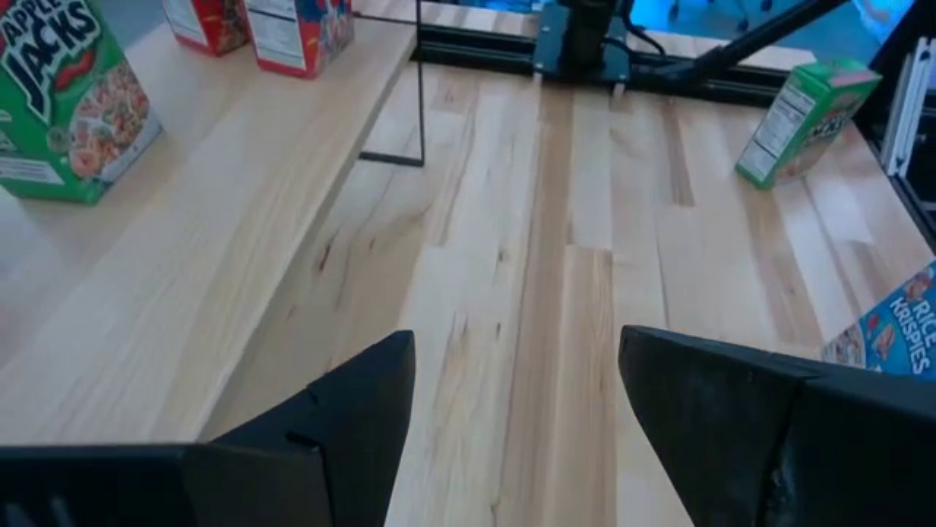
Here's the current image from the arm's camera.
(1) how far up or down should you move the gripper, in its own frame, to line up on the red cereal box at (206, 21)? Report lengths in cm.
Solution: 10.6 cm up.
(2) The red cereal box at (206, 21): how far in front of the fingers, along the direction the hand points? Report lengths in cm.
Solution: 27.1 cm.
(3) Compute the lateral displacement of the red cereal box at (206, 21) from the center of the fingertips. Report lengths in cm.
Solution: 19.8 cm left.
